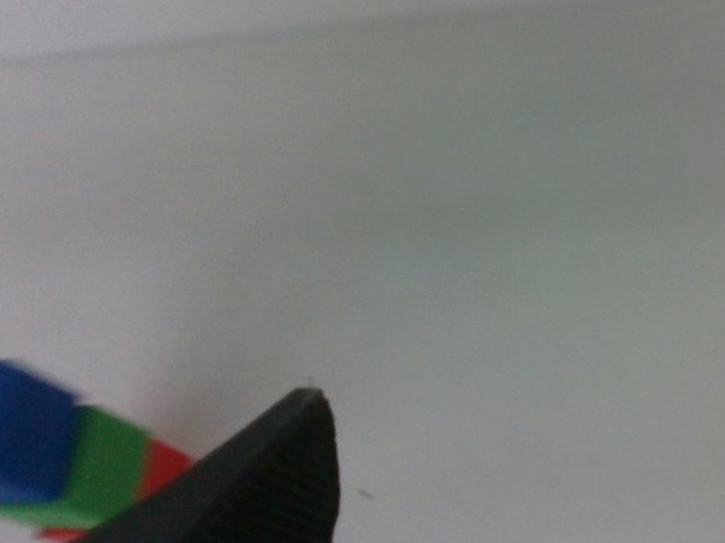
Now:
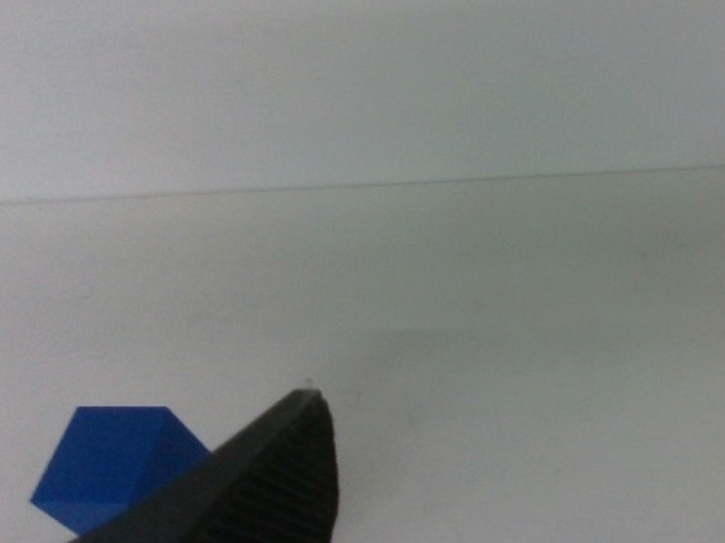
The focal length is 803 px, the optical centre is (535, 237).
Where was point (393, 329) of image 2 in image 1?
[313, 230]
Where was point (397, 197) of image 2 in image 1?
[306, 82]
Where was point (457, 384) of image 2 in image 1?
[385, 286]
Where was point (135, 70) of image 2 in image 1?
out of view
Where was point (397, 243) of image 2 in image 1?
[310, 135]
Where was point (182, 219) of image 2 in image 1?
[65, 114]
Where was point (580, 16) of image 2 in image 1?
out of view
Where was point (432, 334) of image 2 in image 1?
[355, 234]
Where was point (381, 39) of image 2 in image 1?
out of view
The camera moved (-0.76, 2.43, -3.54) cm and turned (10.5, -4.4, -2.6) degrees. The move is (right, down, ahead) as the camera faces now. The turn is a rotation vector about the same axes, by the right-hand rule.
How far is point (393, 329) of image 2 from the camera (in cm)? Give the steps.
In image 1: (313, 230)
Lens distortion: small
Without the rotation = (313, 230) rotated by (-10.5, 4.4, 2.6) degrees = (373, 369)
Disparity in y = 369 − 329 = 40 px
Pixels from centre = 369 − 237 = 132 px
Depth = (focal length × move down − pixels from centre × move ahead) ÷ disparity = (803 × 2.43 − 132 × (-3.54)) ÷ 40 = (1951.29 − (-467.28)) ÷ 40 = 2418.57 ÷ 40 = 60.5 cm
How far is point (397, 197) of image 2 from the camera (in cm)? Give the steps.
In image 1: (306, 82)
Lens distortion: small
Without the rotation = (306, 82) rotated by (-10.5, 4.4, 2.6) degrees = (379, 224)
Disparity in y = 224 − 197 = 27 px
Pixels from centre = 224 − 237 = -13 px
Depth = (focal length × move down − pixels from centre × move ahead) ÷ disparity = (803 × 2.43 − (-13) × (-3.54)) ÷ 27 = (1951.29 − 46.02) ÷ 27 = 1905.27 ÷ 27 = 70.6 cm
